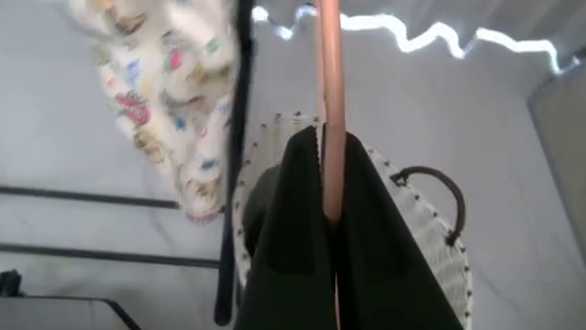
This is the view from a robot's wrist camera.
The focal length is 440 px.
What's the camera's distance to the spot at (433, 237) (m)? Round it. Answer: Around 0.77 m.
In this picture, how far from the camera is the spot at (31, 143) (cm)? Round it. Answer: 114 cm from the camera.
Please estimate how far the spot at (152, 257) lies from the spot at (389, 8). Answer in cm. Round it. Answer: I'd say 109 cm.
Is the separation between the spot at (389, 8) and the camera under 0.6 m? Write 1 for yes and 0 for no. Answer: 0
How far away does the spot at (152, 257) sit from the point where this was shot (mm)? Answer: It's about 1070 mm away.
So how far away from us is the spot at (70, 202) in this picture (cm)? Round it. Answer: 110 cm, roughly.
